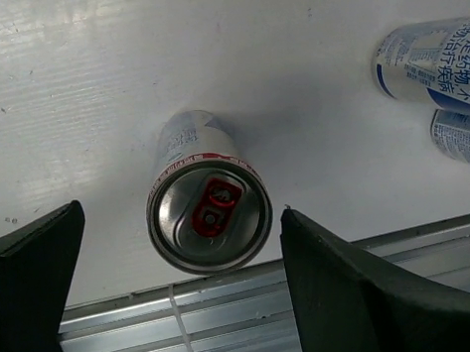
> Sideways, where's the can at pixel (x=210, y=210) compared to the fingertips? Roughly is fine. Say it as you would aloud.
Right one centimetre.
